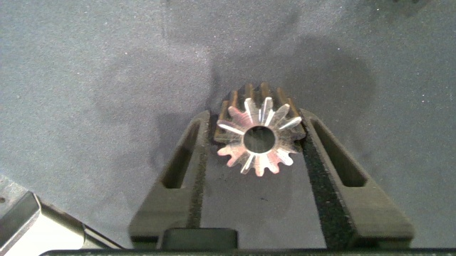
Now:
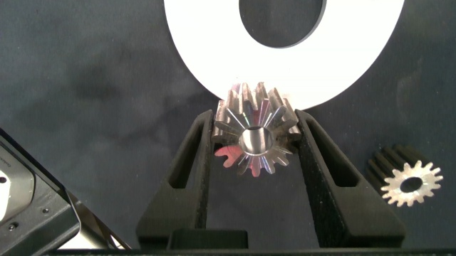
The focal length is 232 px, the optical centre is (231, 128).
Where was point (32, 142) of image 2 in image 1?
out of view
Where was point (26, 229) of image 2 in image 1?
out of view
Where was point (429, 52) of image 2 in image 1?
out of view
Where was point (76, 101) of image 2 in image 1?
out of view
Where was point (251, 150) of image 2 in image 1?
moved
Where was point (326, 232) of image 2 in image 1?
on the gripper
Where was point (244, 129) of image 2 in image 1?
moved
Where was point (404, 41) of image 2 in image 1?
out of view
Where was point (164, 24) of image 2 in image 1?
out of view
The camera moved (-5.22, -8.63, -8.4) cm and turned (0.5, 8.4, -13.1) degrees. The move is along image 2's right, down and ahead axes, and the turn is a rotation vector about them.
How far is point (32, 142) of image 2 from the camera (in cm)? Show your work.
Match in image 1: out of view, so can't triangulate
Depth by eye ≈ 18.5 cm
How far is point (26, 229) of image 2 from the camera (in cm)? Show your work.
Match in image 1: out of view, so can't triangulate
Depth by eye ≈ 28.5 cm
